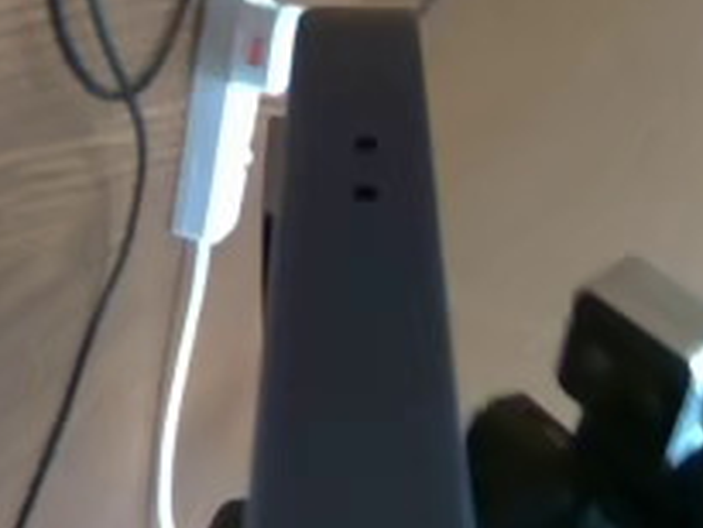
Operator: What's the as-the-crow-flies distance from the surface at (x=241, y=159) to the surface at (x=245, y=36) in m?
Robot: approximately 0.091 meters
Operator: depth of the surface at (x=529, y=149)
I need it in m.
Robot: approximately 1.020 meters
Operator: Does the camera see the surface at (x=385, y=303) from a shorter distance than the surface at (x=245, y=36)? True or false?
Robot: true
